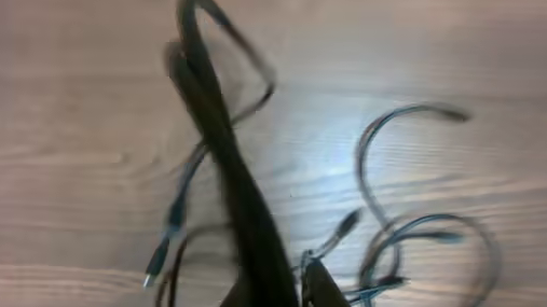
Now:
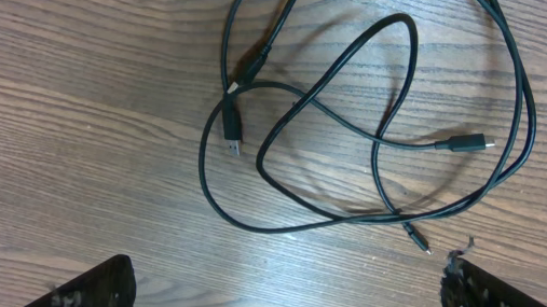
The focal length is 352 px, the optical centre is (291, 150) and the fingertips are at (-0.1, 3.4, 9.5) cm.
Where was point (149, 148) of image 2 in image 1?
[124, 298]
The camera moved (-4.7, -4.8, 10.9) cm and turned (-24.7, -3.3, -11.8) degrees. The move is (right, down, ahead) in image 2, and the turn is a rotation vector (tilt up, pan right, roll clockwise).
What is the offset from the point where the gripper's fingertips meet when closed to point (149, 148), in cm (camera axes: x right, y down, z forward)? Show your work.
Match in image 1: (124, 298)
Lens distortion: small
With the camera's turn undone = (124, 298) rotated by (24.7, 3.3, 11.8) degrees = (148, 106)
Shift in y = 106 - 148 = -42 px
Pixels from centre = 106 - 150 = -44 px
Depth = (focal length * move down - pixels from centre * move ahead) / shift = (352 * (-4.8) - (-44) * 10.9) / (-42) = (-1689.6 - (-479.6)) / (-42) = -1210 / (-42) = 28.8 cm
Right of the camera = (x - centre x) * depth / focal length = (149 - 291) * 28.8 / 352 = -11.6 cm
Down from the camera = (y - centre y) * depth / focal length = (148 - 150) * 28.8 / 352 = -0.2 cm
From the fingertips = (right, down, depth) - fingertips = (-11.6, -0.2, 28.8) - (-0.1, 3.4, 9.5) = (-11.5, -3.6, 19.3) cm
Would the fingertips close on that exact spot? no
